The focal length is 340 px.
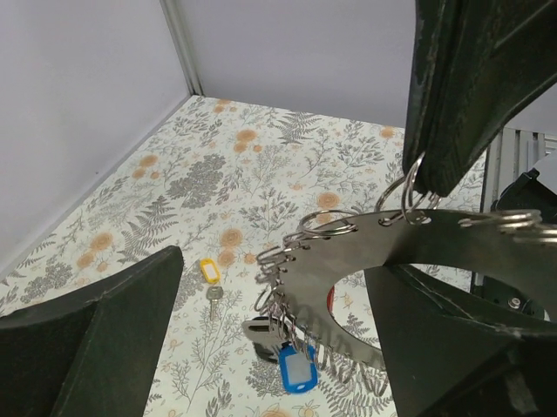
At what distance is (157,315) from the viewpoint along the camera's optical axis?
12.0cm

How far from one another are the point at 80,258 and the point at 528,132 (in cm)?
87.3

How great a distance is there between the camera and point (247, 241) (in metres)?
0.564

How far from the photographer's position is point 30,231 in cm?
62.6

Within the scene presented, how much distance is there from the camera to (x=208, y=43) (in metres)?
0.827

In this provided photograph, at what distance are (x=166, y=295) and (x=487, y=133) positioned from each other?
119 mm

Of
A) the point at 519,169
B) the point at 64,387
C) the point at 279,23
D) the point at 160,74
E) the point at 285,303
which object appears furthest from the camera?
the point at 160,74

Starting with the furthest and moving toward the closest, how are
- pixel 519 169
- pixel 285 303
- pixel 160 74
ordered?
1. pixel 160 74
2. pixel 519 169
3. pixel 285 303

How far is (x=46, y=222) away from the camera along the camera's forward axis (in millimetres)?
645

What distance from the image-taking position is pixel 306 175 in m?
0.652

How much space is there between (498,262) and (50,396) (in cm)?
12.4

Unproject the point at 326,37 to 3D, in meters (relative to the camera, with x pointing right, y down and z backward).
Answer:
(0.099, -0.352, -0.700)

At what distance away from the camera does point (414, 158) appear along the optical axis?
8.9 centimetres

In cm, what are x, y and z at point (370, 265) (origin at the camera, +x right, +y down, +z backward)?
(3.4, 2.1, -12.5)

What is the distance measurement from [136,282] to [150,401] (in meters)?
0.402

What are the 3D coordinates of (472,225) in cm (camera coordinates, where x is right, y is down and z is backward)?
(5.8, 0.5, -10.1)

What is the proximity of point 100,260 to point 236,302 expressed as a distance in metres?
0.259

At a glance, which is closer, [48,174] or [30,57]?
[30,57]

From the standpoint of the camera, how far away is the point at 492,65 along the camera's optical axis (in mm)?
79

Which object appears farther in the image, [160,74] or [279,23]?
[160,74]

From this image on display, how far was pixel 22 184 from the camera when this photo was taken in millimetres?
597

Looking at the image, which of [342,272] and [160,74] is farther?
[160,74]

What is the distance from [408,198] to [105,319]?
0.295ft
